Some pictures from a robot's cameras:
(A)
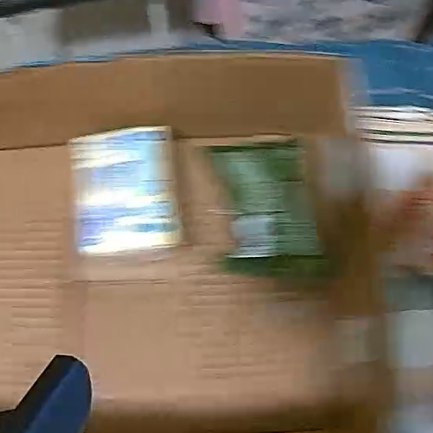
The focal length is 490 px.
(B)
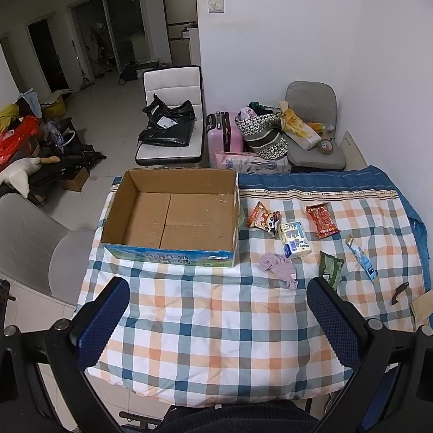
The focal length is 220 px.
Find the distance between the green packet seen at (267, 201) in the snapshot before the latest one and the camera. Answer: Close to 311 mm.
